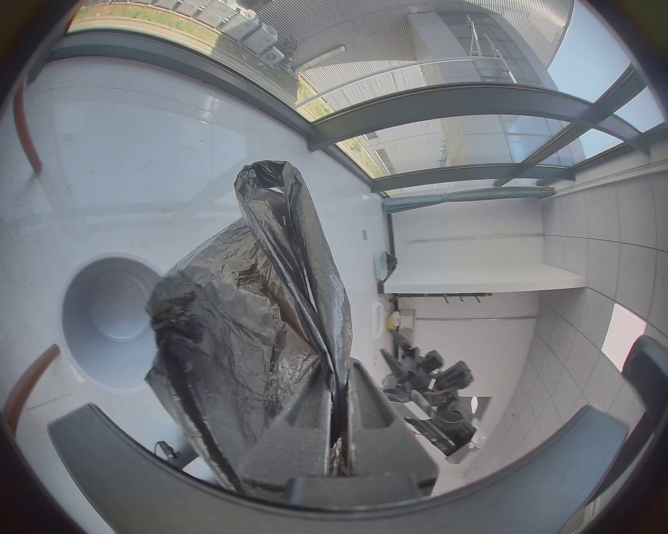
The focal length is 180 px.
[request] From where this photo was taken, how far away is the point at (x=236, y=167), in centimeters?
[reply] Its depth is about 60.0 cm.
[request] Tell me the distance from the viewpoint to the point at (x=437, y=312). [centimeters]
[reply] I'd estimate 299.4 cm.
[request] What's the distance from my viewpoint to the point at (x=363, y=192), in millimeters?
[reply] Close to 2021 mm.
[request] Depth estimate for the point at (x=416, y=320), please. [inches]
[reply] Looks like 125.8 in.
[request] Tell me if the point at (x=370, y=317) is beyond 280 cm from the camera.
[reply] no
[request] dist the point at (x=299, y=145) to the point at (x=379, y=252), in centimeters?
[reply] I get 176.5 cm.
